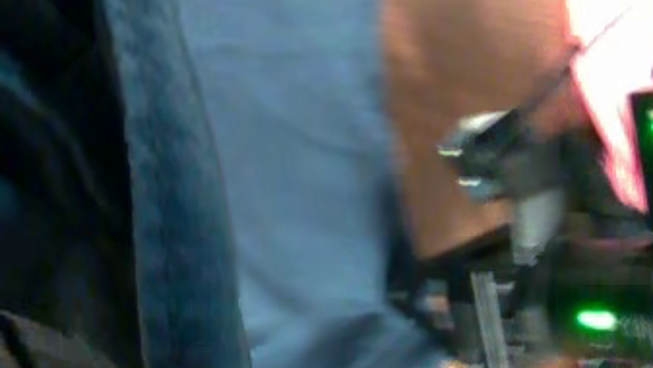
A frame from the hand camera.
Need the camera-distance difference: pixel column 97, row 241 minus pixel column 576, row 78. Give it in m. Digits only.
-0.299
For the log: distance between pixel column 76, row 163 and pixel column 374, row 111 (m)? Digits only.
0.217
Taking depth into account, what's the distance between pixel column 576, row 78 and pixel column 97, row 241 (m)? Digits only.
0.437
